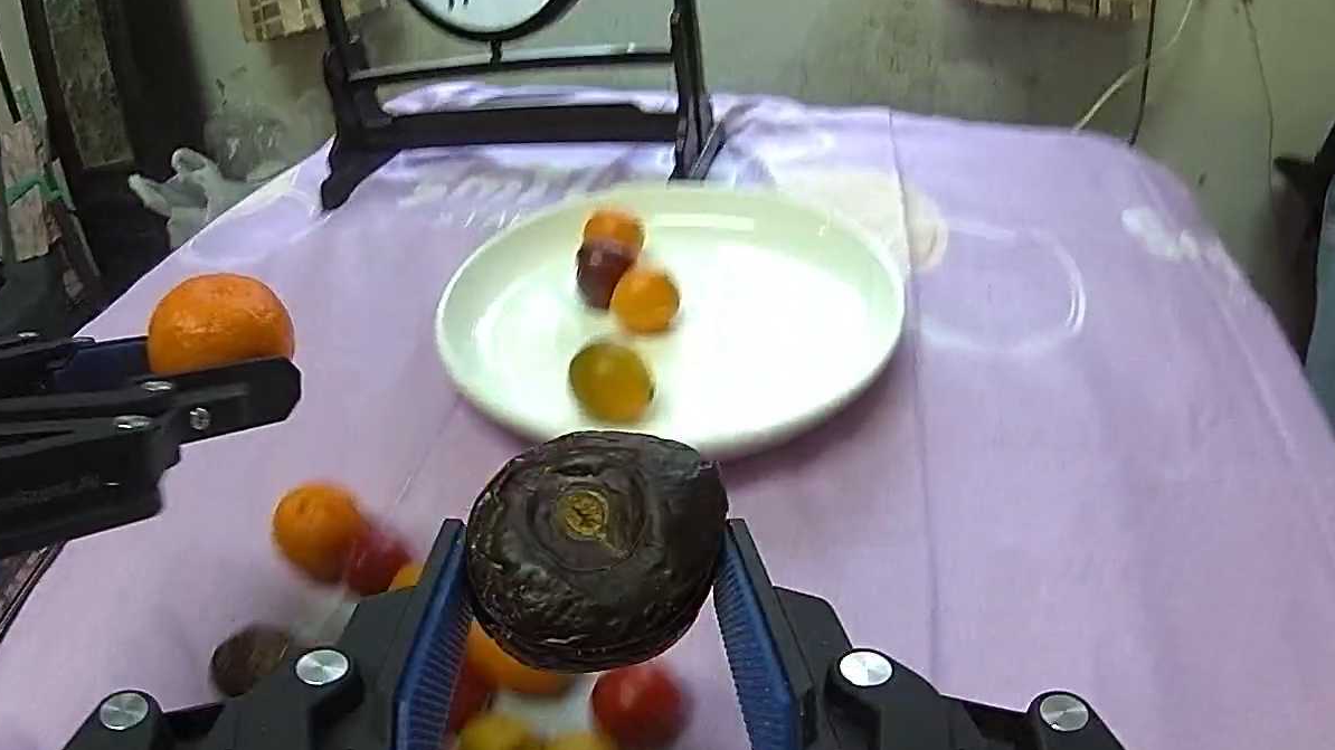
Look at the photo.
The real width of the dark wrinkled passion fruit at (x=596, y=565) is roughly 42mm.
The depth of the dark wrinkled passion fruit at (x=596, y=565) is 107mm.
